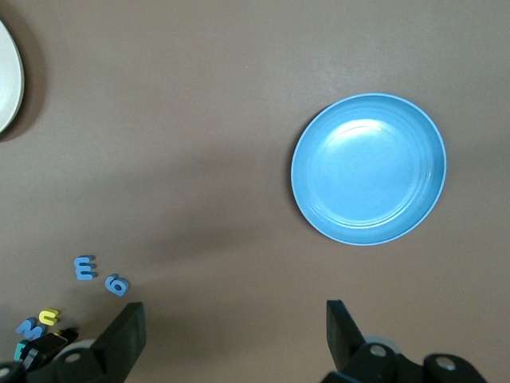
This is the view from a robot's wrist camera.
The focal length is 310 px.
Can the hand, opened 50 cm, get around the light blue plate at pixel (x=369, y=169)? Yes.
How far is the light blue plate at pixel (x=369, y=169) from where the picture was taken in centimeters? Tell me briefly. Looks like 41.4 cm.
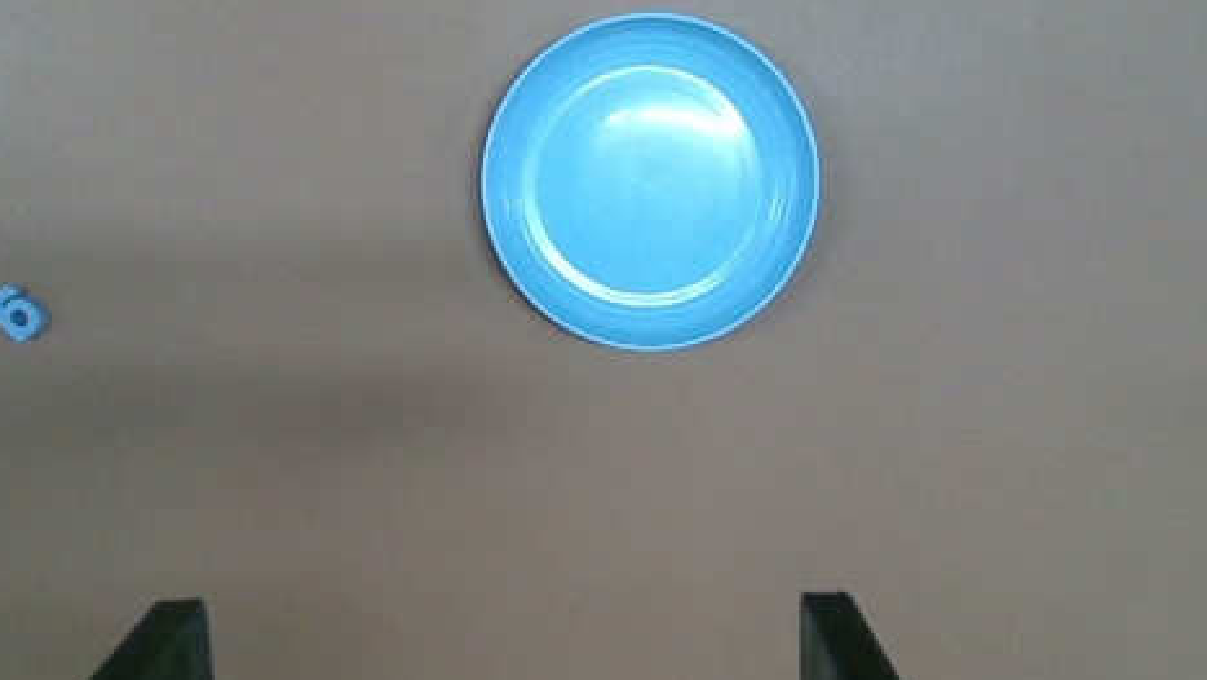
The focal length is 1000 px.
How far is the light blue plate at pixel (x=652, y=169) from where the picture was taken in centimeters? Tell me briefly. Looks like 60.5 cm.
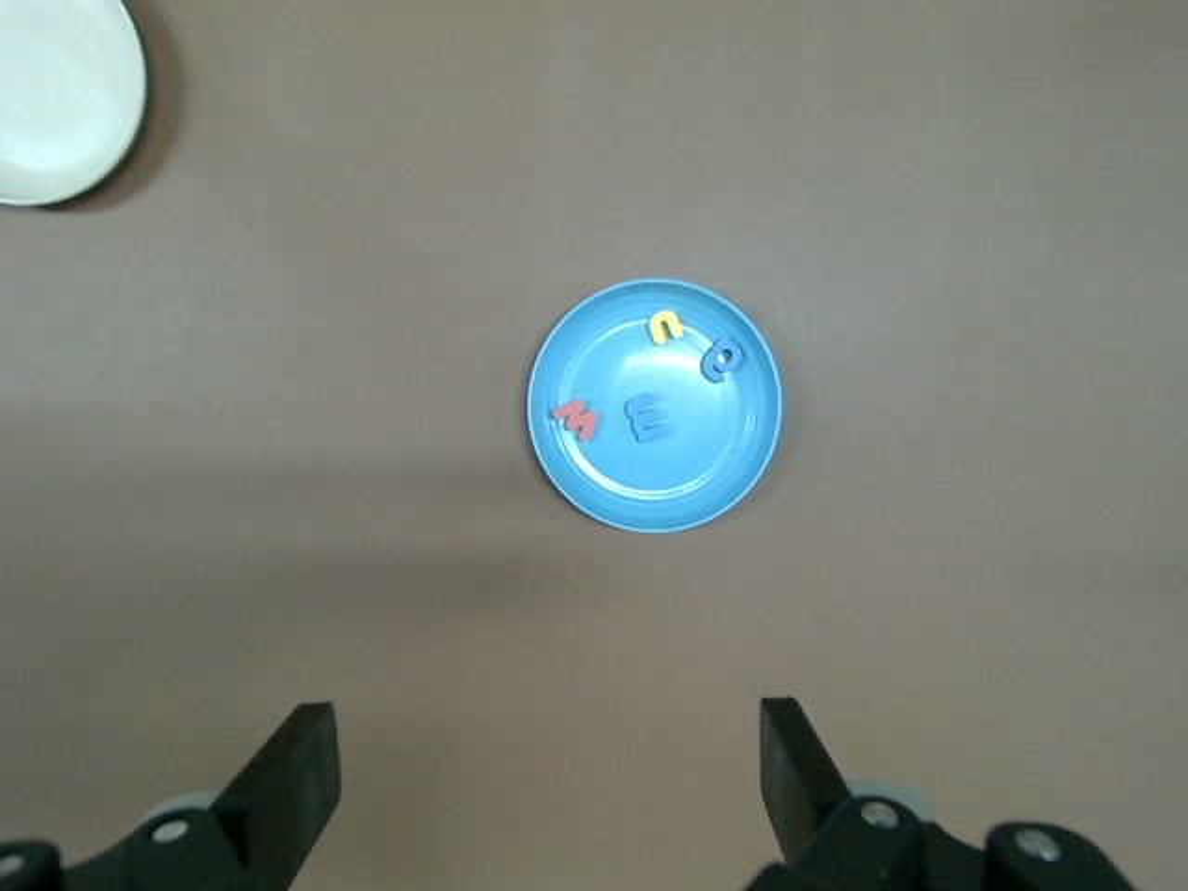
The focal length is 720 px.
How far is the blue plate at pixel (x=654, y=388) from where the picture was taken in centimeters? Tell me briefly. Looks like 57.9 cm.
